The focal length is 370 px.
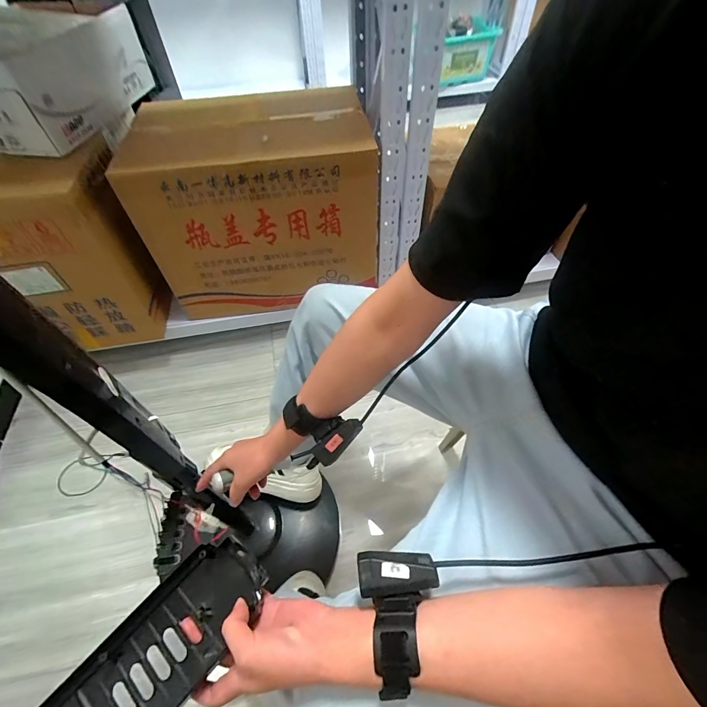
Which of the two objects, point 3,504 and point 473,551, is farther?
point 3,504

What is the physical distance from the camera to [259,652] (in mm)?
297

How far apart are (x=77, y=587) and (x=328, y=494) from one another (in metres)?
0.614

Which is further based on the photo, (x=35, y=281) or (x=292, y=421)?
(x=35, y=281)

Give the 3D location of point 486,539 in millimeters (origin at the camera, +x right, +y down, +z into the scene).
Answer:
(134, 186, 368)

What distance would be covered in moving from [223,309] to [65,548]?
0.724m

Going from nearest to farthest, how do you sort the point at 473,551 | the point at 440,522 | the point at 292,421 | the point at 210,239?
the point at 473,551 → the point at 440,522 → the point at 292,421 → the point at 210,239

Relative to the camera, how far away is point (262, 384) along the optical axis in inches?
45.19

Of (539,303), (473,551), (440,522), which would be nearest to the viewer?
(473,551)

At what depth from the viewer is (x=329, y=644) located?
0.305 m

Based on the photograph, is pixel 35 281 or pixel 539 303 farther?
pixel 35 281

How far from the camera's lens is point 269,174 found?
78.4 cm

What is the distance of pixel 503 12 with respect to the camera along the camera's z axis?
2.000 meters

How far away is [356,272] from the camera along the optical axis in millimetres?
1069

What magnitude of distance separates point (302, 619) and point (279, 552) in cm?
55.8

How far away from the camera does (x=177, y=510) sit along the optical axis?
0.538 metres

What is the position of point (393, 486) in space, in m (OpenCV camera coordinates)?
(0.103, 0.344, 0.950)

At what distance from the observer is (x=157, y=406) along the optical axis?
1129 millimetres

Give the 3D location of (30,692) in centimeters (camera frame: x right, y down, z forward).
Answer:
(-65.2, 68.5, 74.1)

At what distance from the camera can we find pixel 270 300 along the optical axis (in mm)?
1125

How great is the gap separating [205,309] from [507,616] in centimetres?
105.3

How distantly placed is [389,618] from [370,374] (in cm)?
22.7

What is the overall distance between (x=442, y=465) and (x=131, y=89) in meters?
1.366
